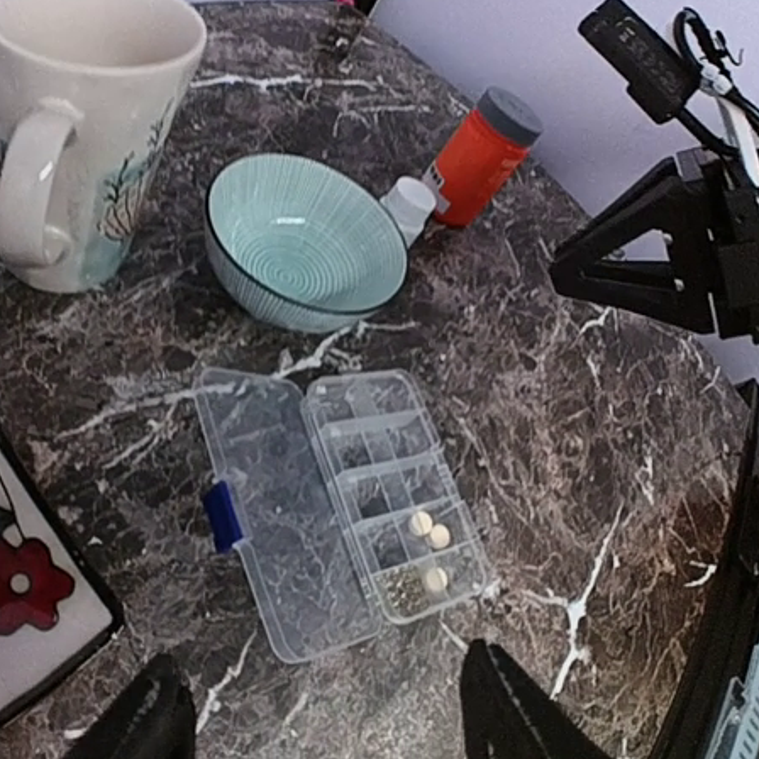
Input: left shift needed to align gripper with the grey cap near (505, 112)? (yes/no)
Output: no
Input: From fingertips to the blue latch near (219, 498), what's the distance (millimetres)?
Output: The blue latch near (219, 498) is 135 millimetres away.
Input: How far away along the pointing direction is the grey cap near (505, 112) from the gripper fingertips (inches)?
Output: 13 inches or so.
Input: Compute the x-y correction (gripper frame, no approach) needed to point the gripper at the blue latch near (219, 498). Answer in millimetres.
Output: It's 41 millimetres left and 48 millimetres down.
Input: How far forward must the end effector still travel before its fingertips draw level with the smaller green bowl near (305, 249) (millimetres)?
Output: I'd say 277 millimetres.
